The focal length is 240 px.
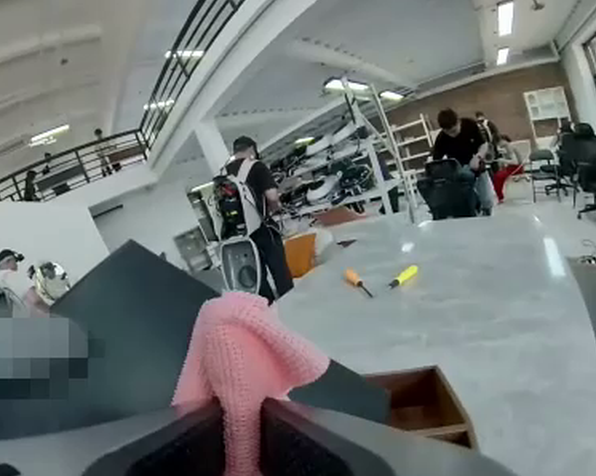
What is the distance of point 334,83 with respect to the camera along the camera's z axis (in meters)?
3.50

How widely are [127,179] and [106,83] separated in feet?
10.73

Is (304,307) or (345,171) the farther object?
(345,171)

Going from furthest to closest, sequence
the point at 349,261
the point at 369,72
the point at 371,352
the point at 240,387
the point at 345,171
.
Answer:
the point at 369,72, the point at 345,171, the point at 349,261, the point at 371,352, the point at 240,387

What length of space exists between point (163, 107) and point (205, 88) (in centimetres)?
198.8

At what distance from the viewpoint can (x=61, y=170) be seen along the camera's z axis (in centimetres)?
360.8

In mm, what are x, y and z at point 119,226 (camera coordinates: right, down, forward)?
(-3956, -410, 4506)

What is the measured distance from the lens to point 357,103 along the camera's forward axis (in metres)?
1.98

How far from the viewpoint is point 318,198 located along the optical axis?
103.83 inches

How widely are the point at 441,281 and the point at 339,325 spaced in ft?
0.83

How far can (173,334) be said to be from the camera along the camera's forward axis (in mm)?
108

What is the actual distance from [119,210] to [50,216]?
2291 millimetres

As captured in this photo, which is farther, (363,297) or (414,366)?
(363,297)

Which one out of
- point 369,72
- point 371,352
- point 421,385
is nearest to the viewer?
point 421,385

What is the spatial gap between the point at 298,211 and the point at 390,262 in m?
2.20

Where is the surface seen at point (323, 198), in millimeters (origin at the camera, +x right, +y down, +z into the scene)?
(270, -410, 2593)

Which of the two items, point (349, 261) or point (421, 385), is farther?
point (349, 261)

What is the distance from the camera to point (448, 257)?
615 mm

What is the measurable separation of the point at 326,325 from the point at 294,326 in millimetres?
77

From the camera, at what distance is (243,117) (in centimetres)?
434.1

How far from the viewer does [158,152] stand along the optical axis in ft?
13.73

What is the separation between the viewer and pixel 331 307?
569mm

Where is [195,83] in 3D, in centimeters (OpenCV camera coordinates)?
(-120.2, -204.0, 273.5)
